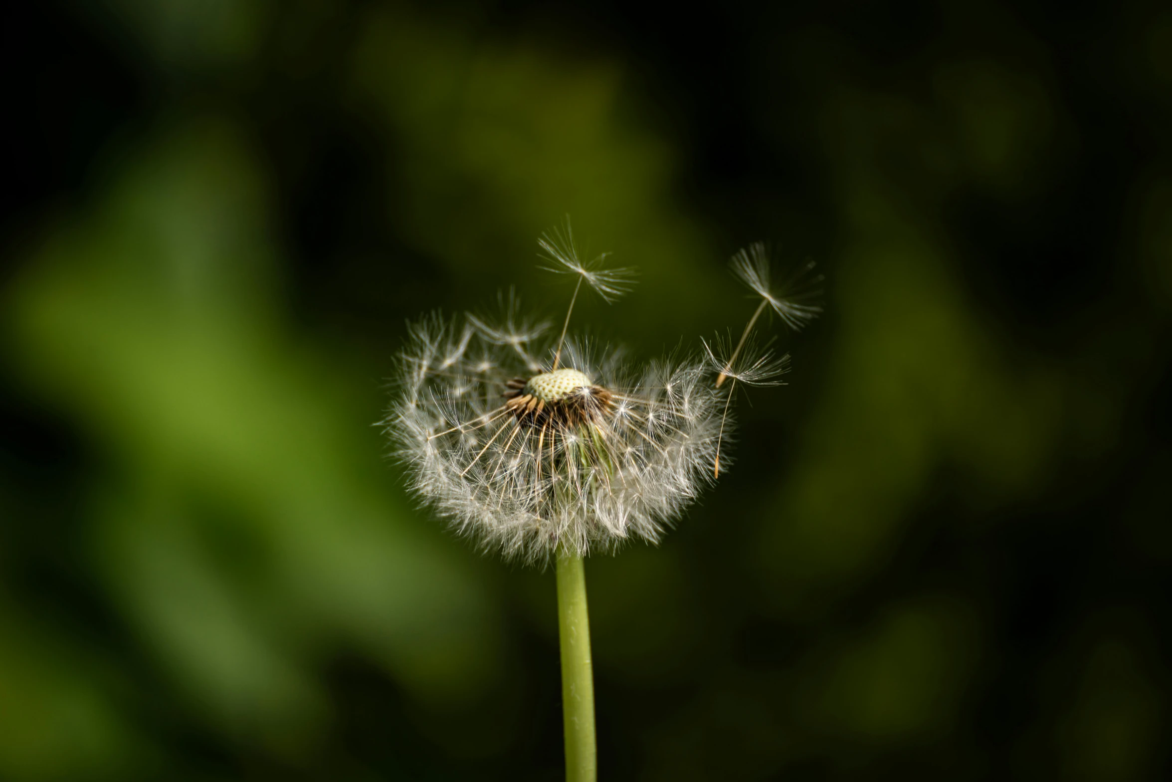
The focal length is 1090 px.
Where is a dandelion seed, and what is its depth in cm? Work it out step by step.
Location: (742, 372)
Opposite edges: (712, 476), (752, 342)
Apparent size = sqrt((752 - 712)**2 + (476 - 342)**2) = 140 px
Real size ~ 1.7 cm
Distance = focal length * real size / apparent size = 1090 * 1.7 / 140 = 13.2 cm
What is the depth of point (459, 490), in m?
0.130
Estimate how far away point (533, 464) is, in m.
0.125
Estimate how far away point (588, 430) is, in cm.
12.2
